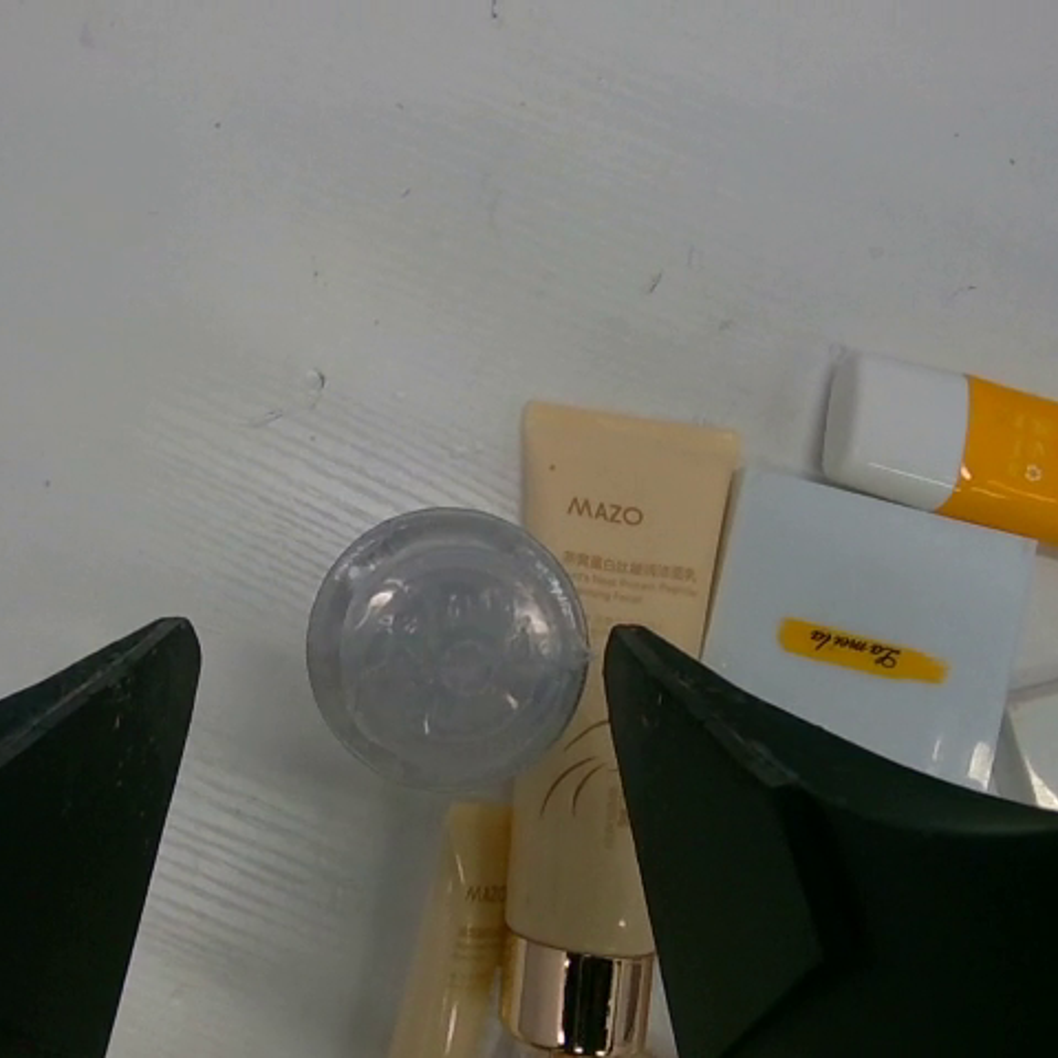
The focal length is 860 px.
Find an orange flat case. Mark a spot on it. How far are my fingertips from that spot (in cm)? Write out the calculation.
Where the fingertips would meet: pixel (400, 641), depth ~ 14.9 cm
Orange flat case: pixel (1037, 452), depth ~ 20.2 cm
Ahead = object depth - fingertip depth = 20.2 - 14.9 = 5.3 cm
Right of the fingertips ~ 14.9 cm
Down from the fingertips ~ -3.8 cm
Total distance = sqrt(ahead**2 + right**2 + down**2) = sqrt(5.3**2 + 14.9**2 + (-3.8)**2) = 16.3 cm
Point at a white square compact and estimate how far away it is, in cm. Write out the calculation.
Position in the image: (860, 651)
Edges: (718, 587), (1009, 666)
Size in the image = sqrt((1009 - 718)**2 + (666 - 587)**2) = 302 px
Physical size ~ 7.2 cm
Distance = focal length * physical size / size in the image = 860 * 7.2 / 302 = 20.5 cm
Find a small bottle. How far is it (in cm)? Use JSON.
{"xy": [446, 677], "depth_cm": 11.4}
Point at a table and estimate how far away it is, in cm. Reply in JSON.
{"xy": [179, 265], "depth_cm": 21.9}
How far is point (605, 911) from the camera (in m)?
0.177
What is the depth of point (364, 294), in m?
0.219
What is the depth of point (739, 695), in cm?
10.7
